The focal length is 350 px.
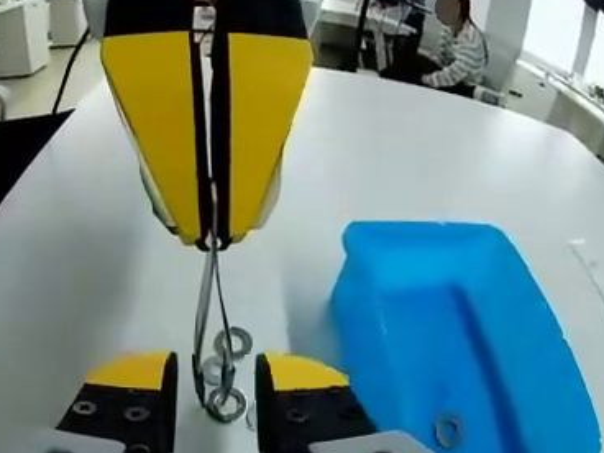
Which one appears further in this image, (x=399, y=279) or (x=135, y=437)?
(x=399, y=279)

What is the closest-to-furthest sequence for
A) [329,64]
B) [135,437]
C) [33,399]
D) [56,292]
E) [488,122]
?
[135,437], [33,399], [56,292], [488,122], [329,64]

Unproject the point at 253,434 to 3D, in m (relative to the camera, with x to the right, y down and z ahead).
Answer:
(-0.017, 0.095, 0.138)

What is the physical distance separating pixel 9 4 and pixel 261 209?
3479 mm

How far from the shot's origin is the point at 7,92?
654 mm

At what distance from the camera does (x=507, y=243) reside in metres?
0.199

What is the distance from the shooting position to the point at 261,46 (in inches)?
2.83

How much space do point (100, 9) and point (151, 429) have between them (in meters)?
0.107

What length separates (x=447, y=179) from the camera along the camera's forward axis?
356mm

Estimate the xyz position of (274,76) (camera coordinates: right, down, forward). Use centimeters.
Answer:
(-0.5, -3.3, 7.2)

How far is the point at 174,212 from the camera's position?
0.210 feet

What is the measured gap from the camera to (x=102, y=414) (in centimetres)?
6.4

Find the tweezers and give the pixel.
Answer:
(210, 291)

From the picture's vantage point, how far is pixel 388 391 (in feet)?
0.413

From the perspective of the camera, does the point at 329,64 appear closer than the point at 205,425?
No

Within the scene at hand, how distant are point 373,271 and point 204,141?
0.109 meters

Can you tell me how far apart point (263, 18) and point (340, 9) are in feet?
7.555

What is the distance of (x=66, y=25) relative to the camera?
2640mm
